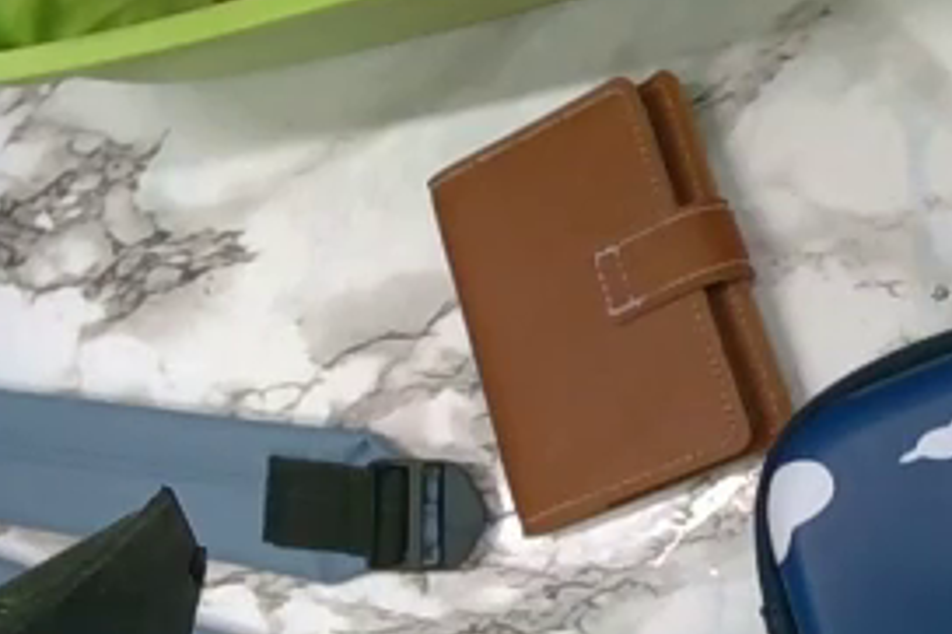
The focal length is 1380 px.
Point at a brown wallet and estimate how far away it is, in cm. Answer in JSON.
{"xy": [596, 253], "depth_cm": 35.8}
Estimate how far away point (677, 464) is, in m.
0.346
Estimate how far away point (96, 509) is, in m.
0.436
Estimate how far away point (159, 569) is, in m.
0.138
